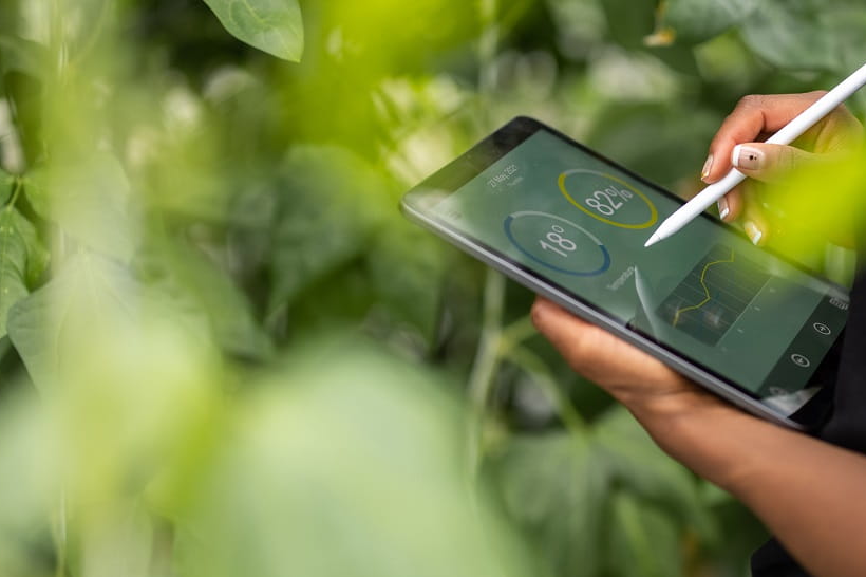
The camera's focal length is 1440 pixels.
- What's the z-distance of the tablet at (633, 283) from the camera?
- 75 centimetres
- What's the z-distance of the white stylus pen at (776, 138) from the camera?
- 69 centimetres
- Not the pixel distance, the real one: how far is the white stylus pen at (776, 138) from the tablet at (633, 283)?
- 12 centimetres
